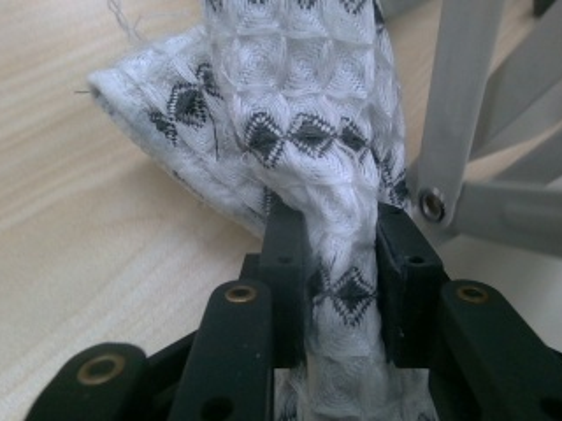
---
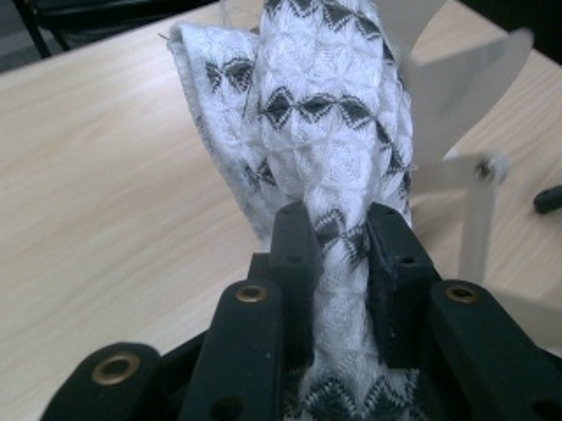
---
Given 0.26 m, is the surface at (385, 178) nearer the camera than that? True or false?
true
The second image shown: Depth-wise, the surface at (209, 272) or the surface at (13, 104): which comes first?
That would be the surface at (209, 272).
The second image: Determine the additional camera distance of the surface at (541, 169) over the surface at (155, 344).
Looks like 0.093 m.
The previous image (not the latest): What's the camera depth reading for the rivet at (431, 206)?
That's 0.080 m.
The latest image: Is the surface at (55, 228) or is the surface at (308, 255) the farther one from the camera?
It's the surface at (55, 228).
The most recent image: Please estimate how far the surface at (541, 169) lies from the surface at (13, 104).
0.469 m or so.
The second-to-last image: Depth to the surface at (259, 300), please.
About 0.068 m.
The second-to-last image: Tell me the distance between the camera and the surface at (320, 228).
That's 0.087 m.
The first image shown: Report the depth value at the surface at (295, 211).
0.093 m or so.
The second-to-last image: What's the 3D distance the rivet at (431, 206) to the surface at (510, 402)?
roughly 0.042 m
